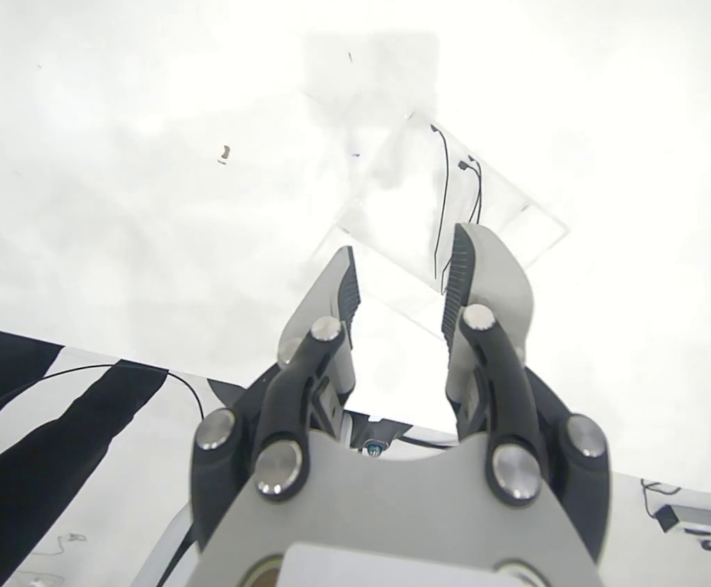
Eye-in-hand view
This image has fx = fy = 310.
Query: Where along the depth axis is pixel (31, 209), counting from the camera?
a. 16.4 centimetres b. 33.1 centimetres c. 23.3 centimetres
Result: c.
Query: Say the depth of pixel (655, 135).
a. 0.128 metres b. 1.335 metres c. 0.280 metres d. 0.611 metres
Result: a.
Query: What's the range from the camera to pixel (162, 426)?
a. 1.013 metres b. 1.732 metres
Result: b.
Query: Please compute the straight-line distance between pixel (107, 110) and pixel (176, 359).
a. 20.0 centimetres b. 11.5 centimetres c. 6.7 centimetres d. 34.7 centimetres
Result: a.
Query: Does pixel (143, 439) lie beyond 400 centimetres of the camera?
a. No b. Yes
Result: a.
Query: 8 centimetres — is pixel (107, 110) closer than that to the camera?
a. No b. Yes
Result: a.
